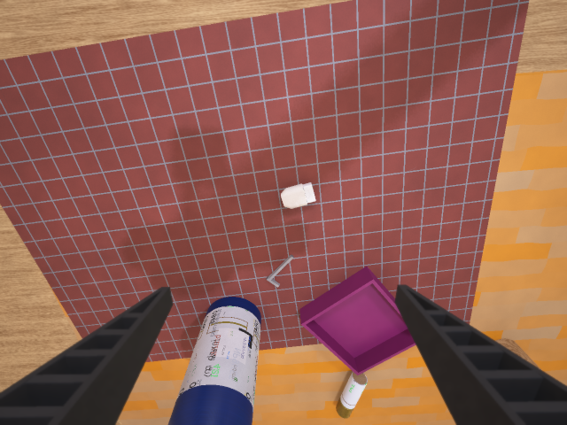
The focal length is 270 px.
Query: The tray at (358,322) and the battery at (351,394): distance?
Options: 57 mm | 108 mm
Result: 108 mm
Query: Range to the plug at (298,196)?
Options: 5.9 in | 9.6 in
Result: 9.6 in
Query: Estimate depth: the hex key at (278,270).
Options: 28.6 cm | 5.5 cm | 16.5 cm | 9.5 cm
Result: 28.6 cm
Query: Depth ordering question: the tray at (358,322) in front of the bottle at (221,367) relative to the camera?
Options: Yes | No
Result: No
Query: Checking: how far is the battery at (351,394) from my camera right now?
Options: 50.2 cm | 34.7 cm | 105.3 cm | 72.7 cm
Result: 34.7 cm
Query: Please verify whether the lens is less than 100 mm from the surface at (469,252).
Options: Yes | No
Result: No
